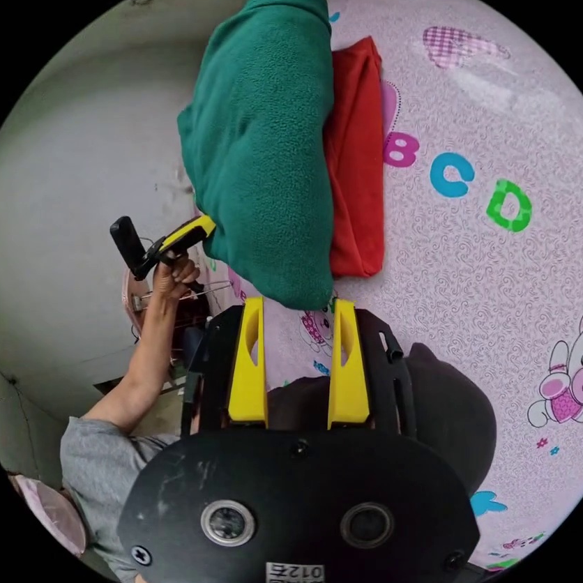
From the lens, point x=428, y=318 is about fourteen centimetres away.
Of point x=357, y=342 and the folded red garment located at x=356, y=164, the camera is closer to point x=357, y=342.
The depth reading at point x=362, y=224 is fifteen centimetres.
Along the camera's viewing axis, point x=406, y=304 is fifteen centimetres out.
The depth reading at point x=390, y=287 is sixteen centimetres.
